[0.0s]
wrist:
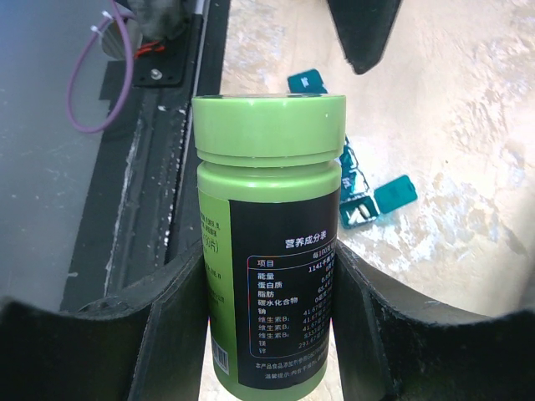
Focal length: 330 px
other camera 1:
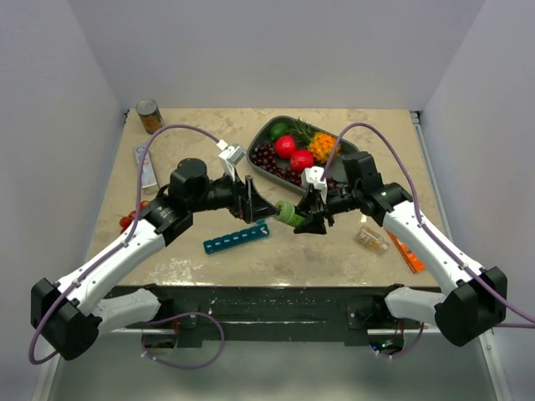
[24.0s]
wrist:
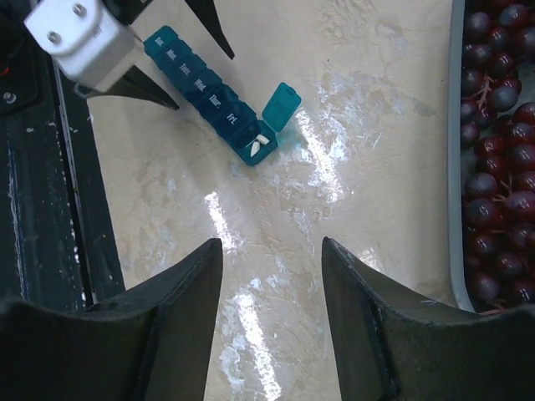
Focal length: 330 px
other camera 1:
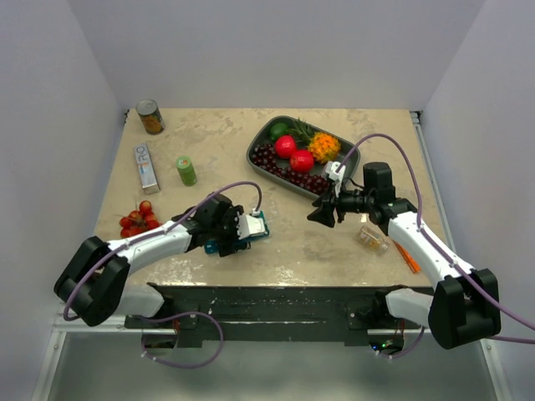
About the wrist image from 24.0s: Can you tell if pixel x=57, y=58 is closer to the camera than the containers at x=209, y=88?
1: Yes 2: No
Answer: 1
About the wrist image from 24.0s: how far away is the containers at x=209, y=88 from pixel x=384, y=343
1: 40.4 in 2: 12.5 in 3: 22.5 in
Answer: 2
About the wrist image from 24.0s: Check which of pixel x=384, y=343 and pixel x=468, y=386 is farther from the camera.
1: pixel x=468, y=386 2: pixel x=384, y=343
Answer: 2
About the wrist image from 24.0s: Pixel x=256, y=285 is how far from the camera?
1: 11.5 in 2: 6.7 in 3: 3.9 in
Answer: 1
